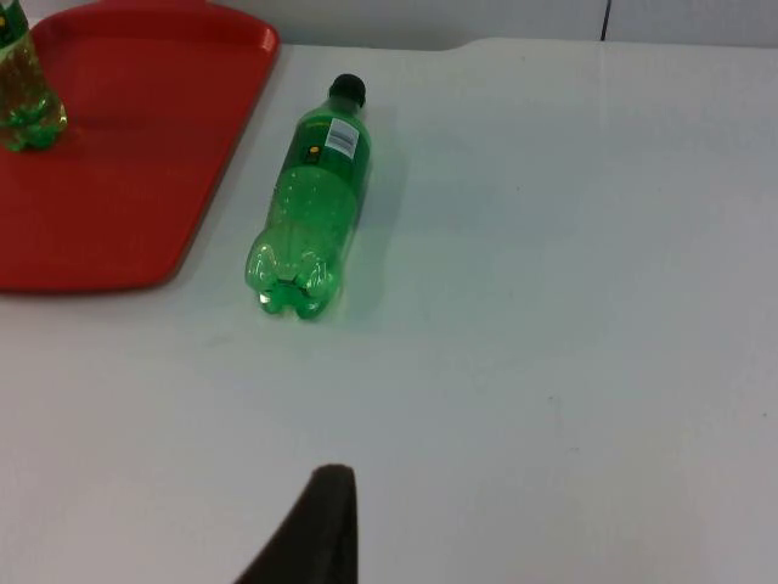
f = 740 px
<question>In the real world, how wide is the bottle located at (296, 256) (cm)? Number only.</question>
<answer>6.2</answer>
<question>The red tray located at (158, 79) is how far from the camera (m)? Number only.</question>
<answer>0.702</answer>
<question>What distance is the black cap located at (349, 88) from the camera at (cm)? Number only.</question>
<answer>62.3</answer>
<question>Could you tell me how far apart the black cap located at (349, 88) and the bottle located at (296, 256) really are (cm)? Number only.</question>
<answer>20.8</answer>
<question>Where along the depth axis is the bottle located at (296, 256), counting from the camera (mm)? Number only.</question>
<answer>483</answer>
